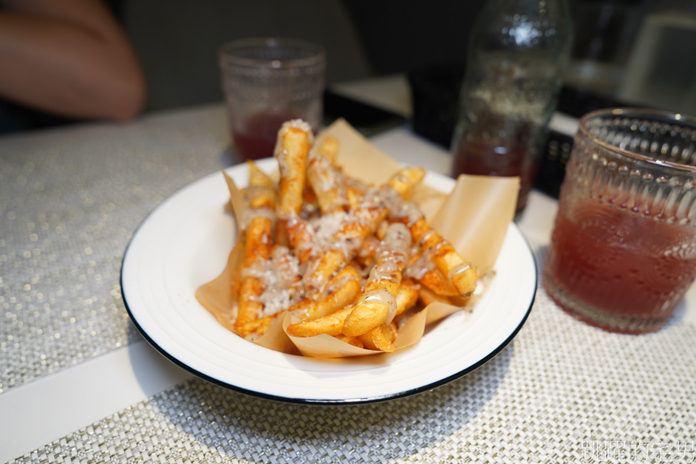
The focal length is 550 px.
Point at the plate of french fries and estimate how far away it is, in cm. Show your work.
Position in the image: (331, 274)
Edge pixels: (121, 277), (535, 271)
Size in the image = sqrt((535 - 121)**2 + (277 - 271)**2) = 414 px
Actual size ~ 21.5 cm
Depth = focal length * actual size / size in the image = 550 * 21.5 / 414 = 28.6 cm
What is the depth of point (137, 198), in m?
0.429
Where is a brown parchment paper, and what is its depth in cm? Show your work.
Position in the image: (444, 212)
Edge pixels: (209, 309), (517, 190)
Size in the image = sqrt((517 - 209)**2 + (309 - 190)**2) = 330 px
Actual size ~ 18.9 cm
Depth = focal length * actual size / size in the image = 550 * 18.9 / 330 = 31.5 cm
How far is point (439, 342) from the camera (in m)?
0.247
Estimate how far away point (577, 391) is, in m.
0.281
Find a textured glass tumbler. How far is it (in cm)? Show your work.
Position in the image: (270, 89)
Edge pixels: (238, 151), (295, 41)
Size in the image = sqrt((295 - 238)**2 + (151 - 41)**2) = 124 px
Actual size ~ 10.5 cm
Depth = focal length * actual size / size in the image = 550 * 10.5 / 124 = 46.6 cm
